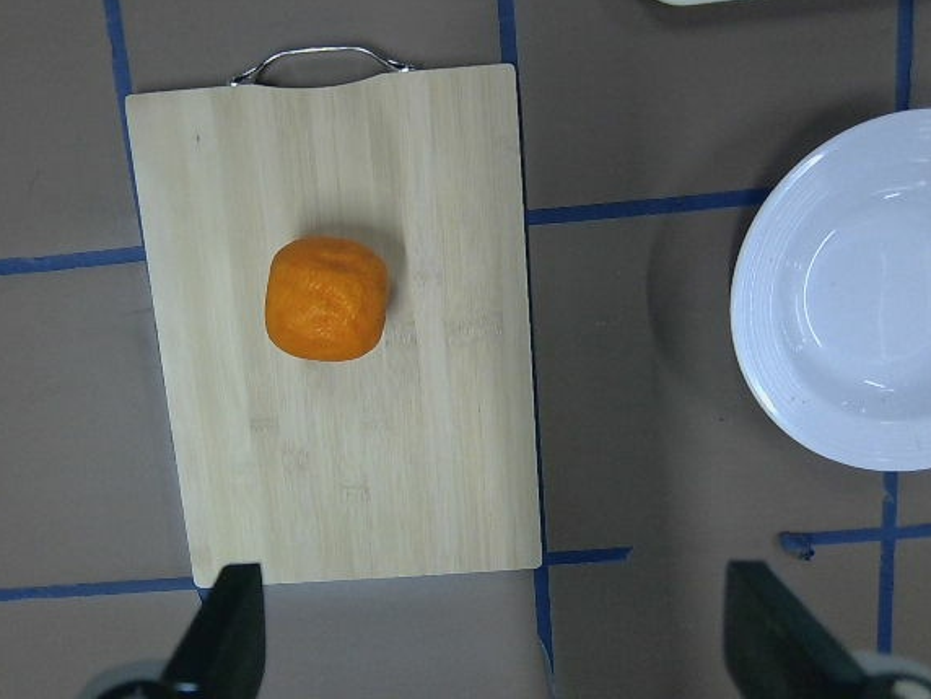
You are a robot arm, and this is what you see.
How far ahead of the fingertips is the bamboo cutting board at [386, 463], measured along the gripper's pointing direction? Roughly 33.4 cm
By how much, and which way, is the orange off to the side of the gripper? 6.8 cm left
What's the distance from the claw tips to the white round plate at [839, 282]? Roughly 40.6 cm
